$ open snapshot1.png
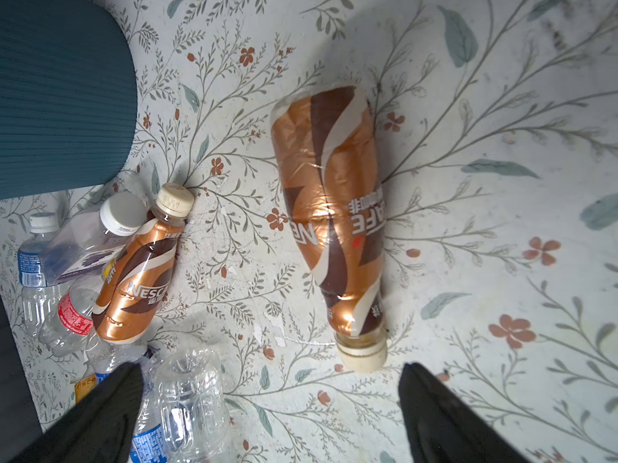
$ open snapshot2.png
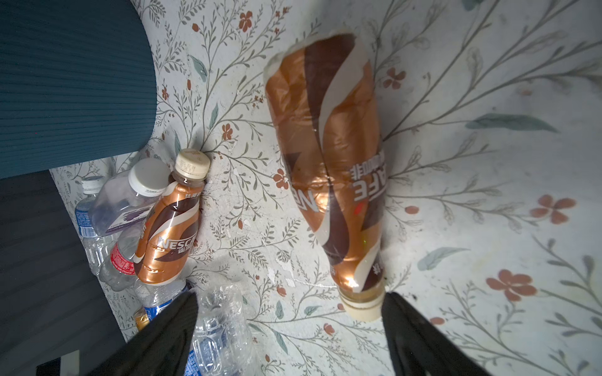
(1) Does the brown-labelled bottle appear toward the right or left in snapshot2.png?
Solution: left
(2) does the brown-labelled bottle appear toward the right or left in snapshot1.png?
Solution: left
